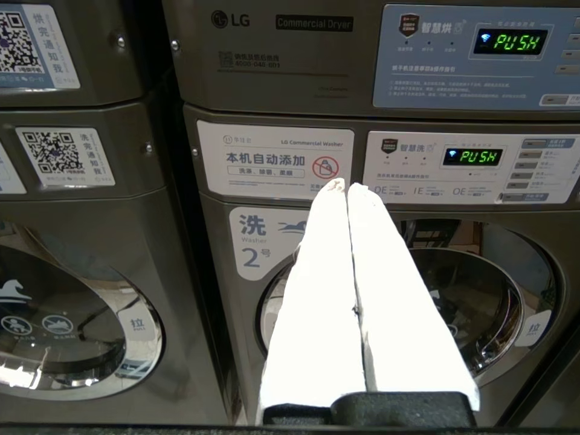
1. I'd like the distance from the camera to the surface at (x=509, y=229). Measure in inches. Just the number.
22
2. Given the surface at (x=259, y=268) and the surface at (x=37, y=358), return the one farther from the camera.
surface at (x=37, y=358)
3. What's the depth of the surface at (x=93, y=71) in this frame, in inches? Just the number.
18
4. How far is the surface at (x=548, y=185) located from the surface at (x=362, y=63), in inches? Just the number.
12
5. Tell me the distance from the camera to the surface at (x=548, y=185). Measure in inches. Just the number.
20
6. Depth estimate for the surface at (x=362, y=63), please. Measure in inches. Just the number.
16
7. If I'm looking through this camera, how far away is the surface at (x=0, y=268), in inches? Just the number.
27
